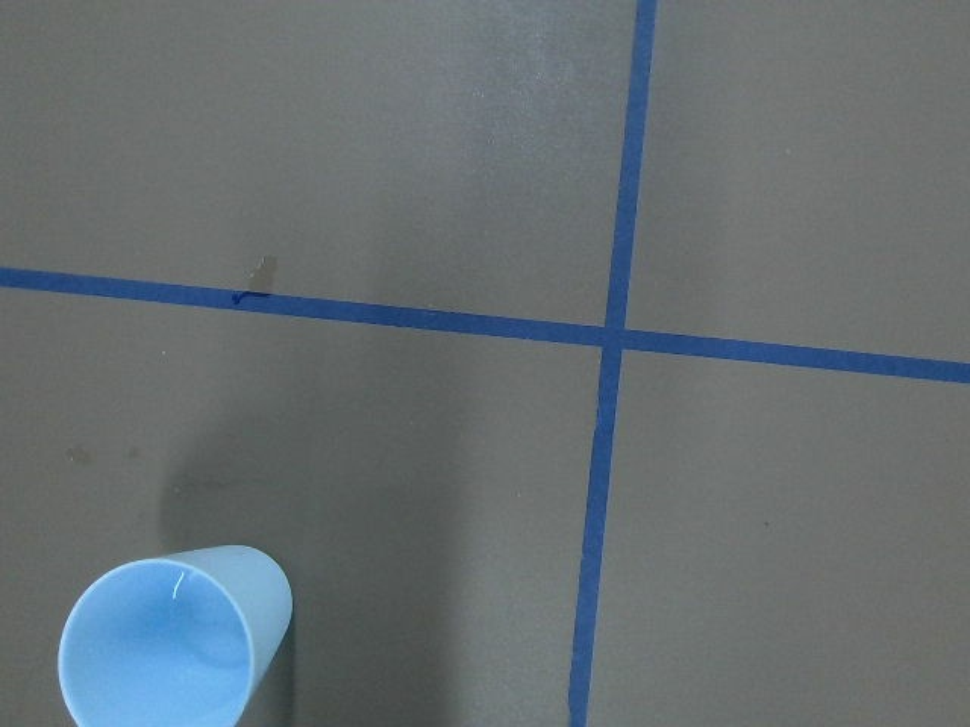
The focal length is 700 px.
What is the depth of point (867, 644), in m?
0.336
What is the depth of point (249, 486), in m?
0.348
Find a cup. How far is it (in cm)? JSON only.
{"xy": [170, 642], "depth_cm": 32.7}
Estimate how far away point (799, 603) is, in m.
0.338
